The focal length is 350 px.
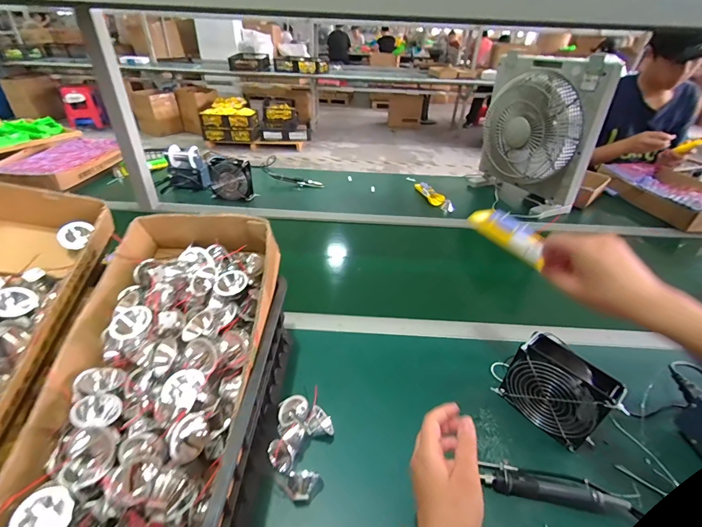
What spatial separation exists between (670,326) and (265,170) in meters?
1.183

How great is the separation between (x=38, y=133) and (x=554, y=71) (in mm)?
1713

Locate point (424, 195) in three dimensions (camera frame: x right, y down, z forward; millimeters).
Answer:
(241, -222, 1136)

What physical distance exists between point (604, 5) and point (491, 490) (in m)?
0.764

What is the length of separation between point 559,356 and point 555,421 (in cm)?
9.7

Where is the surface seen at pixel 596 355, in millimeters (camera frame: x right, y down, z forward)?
(425, 158, 601)

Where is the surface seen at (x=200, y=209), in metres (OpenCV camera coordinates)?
(-0.454, -0.163, 1.050)

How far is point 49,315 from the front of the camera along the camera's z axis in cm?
44.3

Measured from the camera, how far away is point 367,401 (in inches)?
22.89

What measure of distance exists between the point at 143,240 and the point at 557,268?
57.2cm

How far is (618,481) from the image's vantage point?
0.443 metres

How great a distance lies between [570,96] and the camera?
89.9cm

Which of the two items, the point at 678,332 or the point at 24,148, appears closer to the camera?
the point at 678,332

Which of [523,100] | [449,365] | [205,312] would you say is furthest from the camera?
[523,100]

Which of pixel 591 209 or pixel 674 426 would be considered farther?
pixel 591 209

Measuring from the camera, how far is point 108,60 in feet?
2.613

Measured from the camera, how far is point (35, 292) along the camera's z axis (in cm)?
48.7

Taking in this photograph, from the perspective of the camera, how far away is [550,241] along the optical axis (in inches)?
15.85

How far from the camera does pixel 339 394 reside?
1.896ft

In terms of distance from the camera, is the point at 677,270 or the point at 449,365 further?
the point at 677,270

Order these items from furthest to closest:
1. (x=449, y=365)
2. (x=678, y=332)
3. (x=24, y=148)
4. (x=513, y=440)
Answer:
(x=24, y=148), (x=449, y=365), (x=513, y=440), (x=678, y=332)

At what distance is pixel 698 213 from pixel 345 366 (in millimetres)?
996

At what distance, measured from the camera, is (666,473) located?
1.467 feet
